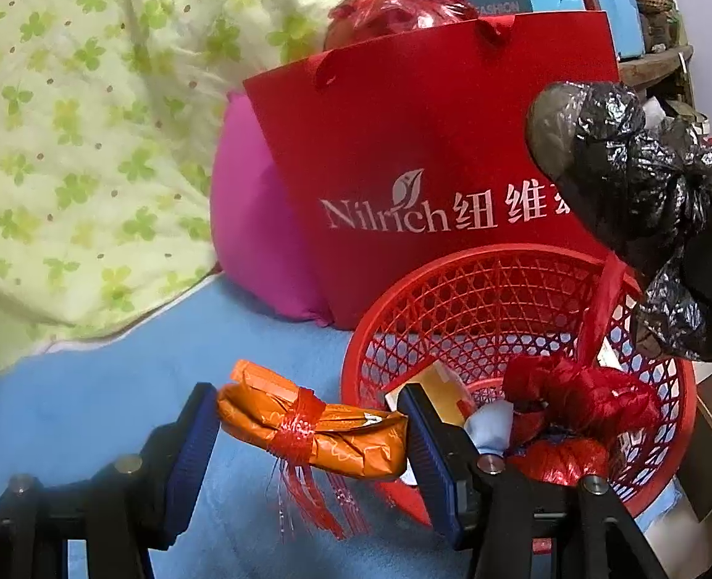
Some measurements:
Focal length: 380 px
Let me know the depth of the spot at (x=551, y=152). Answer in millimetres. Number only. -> 98
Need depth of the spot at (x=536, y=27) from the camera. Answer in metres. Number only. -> 0.197
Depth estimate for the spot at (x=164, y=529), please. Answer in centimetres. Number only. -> 5.5
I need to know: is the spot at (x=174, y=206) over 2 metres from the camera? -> No
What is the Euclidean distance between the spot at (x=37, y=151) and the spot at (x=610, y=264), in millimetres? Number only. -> 1171
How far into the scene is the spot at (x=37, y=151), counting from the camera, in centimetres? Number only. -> 68.7
